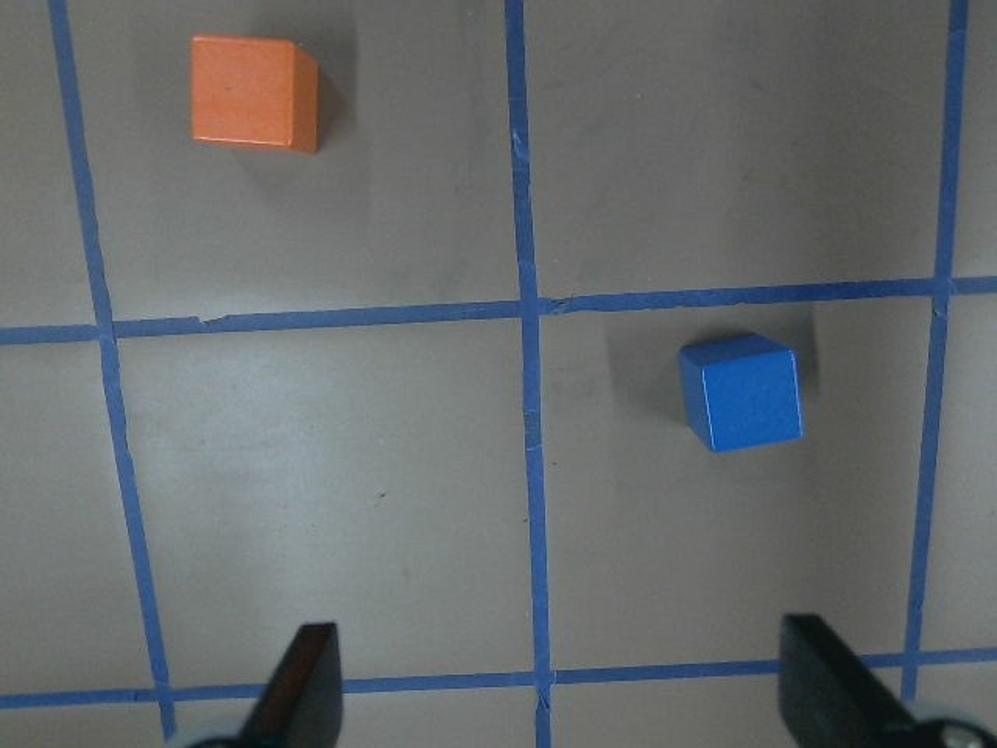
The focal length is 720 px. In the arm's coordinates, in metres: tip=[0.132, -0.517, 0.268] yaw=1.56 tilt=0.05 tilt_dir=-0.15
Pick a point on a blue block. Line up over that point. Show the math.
Blue block: at (739, 381)
Where the gripper would land: (527, 405)
Gap right in the picture ≈ 0.109 m
Gap up in the picture ≈ 0.021 m
Picture right, in the arm's axes = (cos(yaw), sin(yaw)) = (cos(1.56), sin(1.56)) = (0.011, 1.000)
Picture up, in the arm's axes = (-sin(yaw), cos(yaw)) = (-1.000, 0.011)
Move = gap right · picture right + gap up · picture up = 0.109 · (0.011, 1.000) + 0.021 · (-1.000, 0.011) = (-0.020, 0.109) m
Goal = tip + move = (0.132, -0.517) + (-0.020, 0.109) = (0.112, -0.408) m
Length of the move = √((-0.020)² + 0.109²) = 0.111 m
Lined up before the move (within 0.02 m)? 0.111 ≥ 0.02, so no
